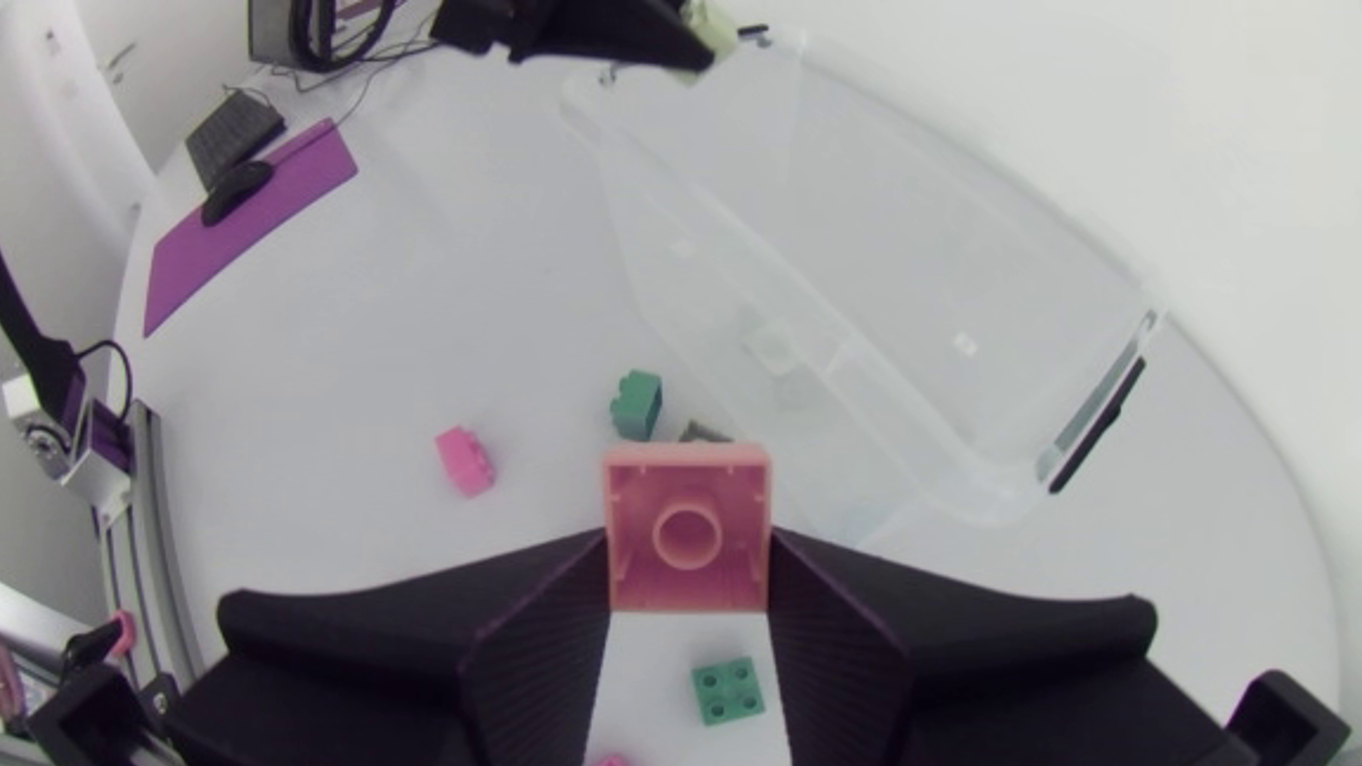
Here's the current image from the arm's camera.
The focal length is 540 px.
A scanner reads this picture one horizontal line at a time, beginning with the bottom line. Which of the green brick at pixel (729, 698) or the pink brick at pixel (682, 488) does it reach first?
The green brick.
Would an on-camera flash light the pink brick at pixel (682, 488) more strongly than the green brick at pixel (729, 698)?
Yes.
